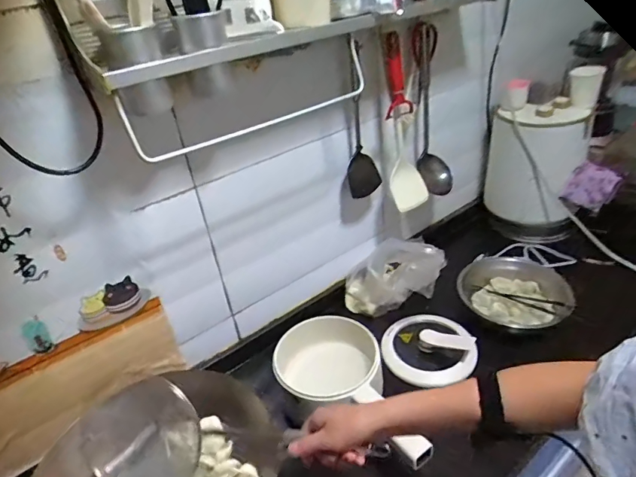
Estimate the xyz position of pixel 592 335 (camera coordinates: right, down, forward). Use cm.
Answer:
(75.2, 26.5, 120.1)

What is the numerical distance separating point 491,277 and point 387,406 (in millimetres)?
698

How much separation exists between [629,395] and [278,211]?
77.6 cm

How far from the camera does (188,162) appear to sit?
2.457ft

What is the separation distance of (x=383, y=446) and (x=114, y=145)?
1.834 ft

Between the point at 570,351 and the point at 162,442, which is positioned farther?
the point at 570,351

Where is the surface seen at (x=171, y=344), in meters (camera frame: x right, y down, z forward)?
(-0.290, 0.209, 0.864)

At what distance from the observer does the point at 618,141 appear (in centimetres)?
127.0

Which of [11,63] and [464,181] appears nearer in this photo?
[11,63]

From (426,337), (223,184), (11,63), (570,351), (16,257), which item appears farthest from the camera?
(570,351)

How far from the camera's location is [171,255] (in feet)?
2.637

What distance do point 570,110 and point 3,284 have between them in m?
1.341

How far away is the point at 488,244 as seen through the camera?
128.0 cm

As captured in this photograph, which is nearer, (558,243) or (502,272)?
(502,272)

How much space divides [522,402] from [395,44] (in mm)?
693

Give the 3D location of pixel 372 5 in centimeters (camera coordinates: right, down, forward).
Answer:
(9.0, -38.7, 72.8)

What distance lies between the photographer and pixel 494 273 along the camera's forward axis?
1093 millimetres

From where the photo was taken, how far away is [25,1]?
54.0 centimetres

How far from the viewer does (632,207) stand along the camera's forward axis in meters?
1.218

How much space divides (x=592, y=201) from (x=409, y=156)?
508mm

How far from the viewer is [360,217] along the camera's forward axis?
110.7cm

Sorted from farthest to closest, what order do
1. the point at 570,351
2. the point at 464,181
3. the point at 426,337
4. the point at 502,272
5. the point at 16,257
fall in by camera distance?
the point at 464,181
the point at 570,351
the point at 502,272
the point at 426,337
the point at 16,257

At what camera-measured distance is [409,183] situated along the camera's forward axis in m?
1.023
